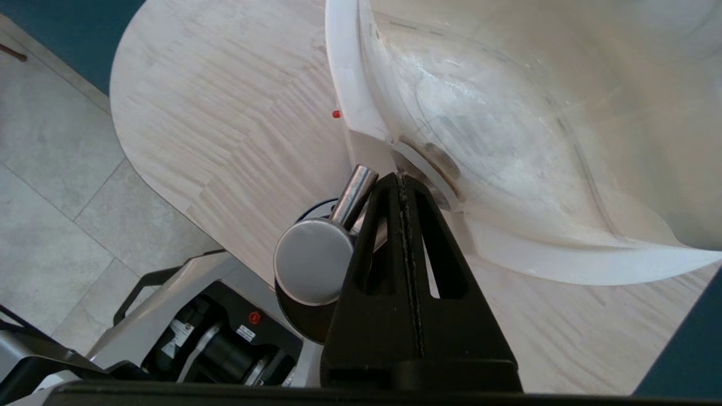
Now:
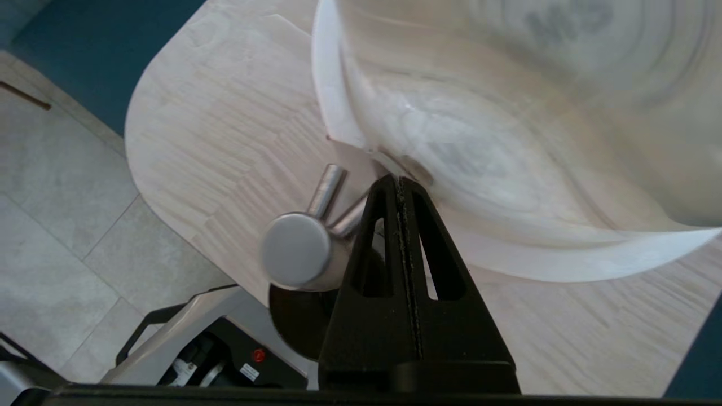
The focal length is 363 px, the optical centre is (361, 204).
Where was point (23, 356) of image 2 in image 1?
[20, 325]
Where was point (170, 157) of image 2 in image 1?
[160, 123]
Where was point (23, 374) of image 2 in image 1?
[20, 342]
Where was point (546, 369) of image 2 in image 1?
[541, 344]
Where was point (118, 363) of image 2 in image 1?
[116, 322]
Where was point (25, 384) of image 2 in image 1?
[22, 353]
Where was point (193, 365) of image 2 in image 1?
[190, 326]
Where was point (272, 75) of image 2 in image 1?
[267, 35]
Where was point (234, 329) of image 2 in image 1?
[230, 292]
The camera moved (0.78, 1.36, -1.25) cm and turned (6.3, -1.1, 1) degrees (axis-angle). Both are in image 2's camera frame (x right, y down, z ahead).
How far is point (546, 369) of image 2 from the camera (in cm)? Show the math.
Match in image 1: (541, 344)
Lens distortion: small
Without the rotation = (541, 344) rotated by (-6.3, 1.1, -1) degrees = (562, 390)
Shift in y = 390 - 369 = 21 px
Pixels from centre = 390 - 204 = 186 px
Depth = (focal length · move down - pixels from centre · move ahead) / shift = (363 · 1.36 - 186 · (-1.25)) / 21 = (493.68 - (-232.5)) / 21 = 726.18 / 21 = 34.6 cm
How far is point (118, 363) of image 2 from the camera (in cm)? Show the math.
Match in image 1: (116, 322)
Lens distortion: small
Without the rotation = (116, 322) rotated by (-6.3, 1.1, -1) degrees = (118, 371)
Shift in y = 371 - 363 = 8 px, too small to triangulate
Estimated depth ≈ 93.7 cm
